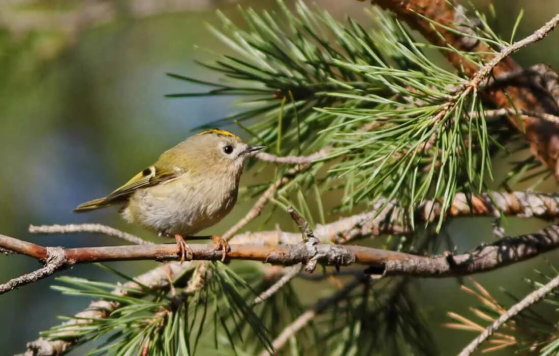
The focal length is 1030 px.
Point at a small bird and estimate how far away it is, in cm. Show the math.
Pixel: (184, 187)
Opposite edges: (75, 211), (263, 146)
Span in the image = sqrt((263 - 75)^2 + (211 - 146)^2) = 199 px
Real span: about 8.6 cm
Depth = focal length * real span / span in the image = 1030 * 8.6 / 199 = 44.5 cm
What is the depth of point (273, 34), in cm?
37.1
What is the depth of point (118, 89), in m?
0.618
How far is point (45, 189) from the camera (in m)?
0.589
